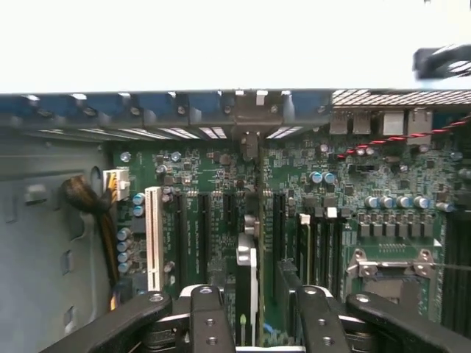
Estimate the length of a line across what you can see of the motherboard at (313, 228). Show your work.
Actual span: about 27.3 cm
Opposite edges: (119, 254), (452, 210)
Apparent span = sqrt((452 - 119)^2 + (254 - 210)^2) = 336 px
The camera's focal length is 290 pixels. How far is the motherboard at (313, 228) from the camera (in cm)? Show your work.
Distance = focal length * actual span / apparent span = 290 * 27.3 / 336 = 23.6 cm
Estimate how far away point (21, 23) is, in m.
0.085
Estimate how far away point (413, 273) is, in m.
0.240
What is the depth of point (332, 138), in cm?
23.2
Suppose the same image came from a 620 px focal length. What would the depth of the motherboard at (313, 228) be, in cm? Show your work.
Distance = focal length * actual span / apparent span = 620 * 27.3 / 336 = 50.4 cm
